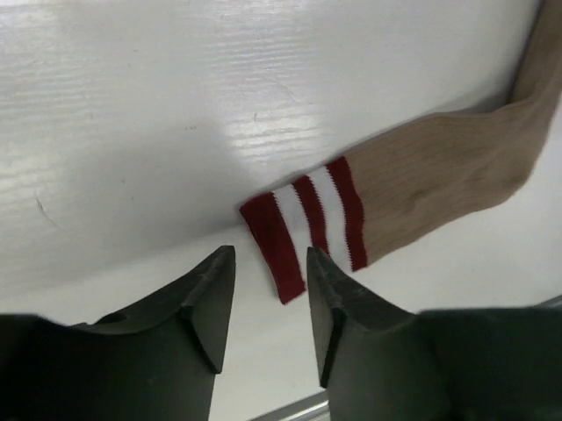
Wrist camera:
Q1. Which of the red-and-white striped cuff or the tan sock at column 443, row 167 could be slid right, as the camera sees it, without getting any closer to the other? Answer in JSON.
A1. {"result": "the tan sock"}

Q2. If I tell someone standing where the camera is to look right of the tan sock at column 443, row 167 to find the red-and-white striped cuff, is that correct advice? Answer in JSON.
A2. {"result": "no"}

